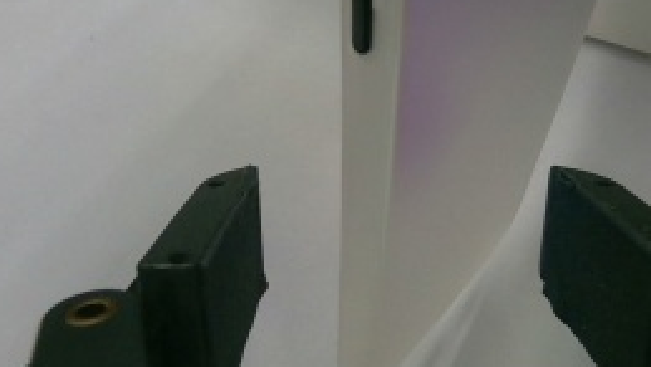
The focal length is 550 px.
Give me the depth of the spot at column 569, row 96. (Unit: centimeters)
24.2 cm, roughly.

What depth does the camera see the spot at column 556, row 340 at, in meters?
Around 0.177 m.

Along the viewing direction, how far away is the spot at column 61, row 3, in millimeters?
312 mm from the camera.

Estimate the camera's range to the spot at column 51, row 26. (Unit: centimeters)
Approximately 29.9 cm.

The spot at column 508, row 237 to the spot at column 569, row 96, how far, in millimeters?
~84 mm

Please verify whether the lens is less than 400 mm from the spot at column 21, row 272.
yes

